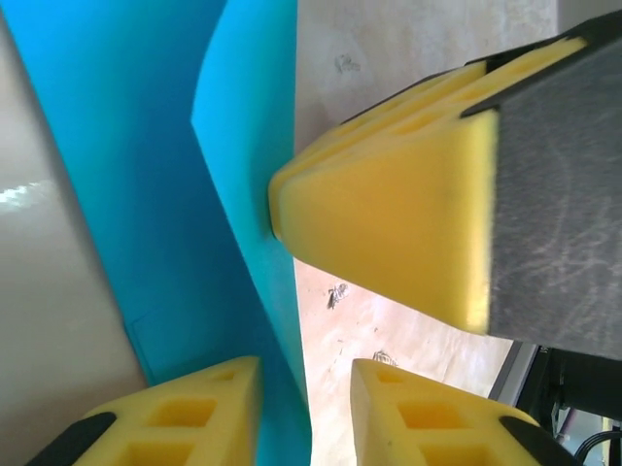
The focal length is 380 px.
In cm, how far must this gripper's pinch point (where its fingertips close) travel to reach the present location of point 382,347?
6.8

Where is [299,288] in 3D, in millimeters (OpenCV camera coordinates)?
(-2, 16, 119)

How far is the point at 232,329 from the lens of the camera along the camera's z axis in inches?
3.72

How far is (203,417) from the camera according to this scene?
7.2 centimetres

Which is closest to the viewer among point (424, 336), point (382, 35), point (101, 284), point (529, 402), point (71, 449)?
point (71, 449)

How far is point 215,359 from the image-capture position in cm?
9.3

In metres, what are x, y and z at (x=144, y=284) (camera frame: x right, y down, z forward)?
(-0.034, 0.010, 0.082)

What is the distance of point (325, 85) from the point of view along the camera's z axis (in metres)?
0.12

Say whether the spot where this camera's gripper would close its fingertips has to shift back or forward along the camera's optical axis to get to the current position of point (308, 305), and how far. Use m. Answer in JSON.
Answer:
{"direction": "forward", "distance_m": 0.028}

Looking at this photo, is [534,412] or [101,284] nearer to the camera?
[101,284]

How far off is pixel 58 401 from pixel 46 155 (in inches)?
1.82

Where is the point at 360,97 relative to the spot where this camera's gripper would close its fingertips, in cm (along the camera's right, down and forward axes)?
(1.9, -8.5, 4.5)

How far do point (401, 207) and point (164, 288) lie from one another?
5.4cm

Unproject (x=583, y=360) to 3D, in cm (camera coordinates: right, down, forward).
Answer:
(23.5, 10.5, 31.8)

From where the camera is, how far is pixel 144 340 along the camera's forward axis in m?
0.08

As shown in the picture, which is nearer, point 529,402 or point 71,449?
point 71,449

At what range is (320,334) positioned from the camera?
0.13m

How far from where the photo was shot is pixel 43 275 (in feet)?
0.23

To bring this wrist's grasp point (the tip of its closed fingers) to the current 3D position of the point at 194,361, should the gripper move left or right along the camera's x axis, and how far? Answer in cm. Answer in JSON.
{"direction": "left", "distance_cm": 2.7}

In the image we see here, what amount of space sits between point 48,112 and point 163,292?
0.136ft

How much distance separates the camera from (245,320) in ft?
0.31

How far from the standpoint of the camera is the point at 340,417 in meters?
0.14

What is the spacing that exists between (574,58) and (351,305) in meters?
0.10

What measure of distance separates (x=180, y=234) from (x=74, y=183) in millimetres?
23

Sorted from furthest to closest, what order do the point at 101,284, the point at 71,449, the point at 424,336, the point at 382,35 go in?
the point at 424,336, the point at 382,35, the point at 101,284, the point at 71,449

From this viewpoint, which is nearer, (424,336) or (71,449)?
(71,449)

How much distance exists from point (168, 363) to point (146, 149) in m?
0.05
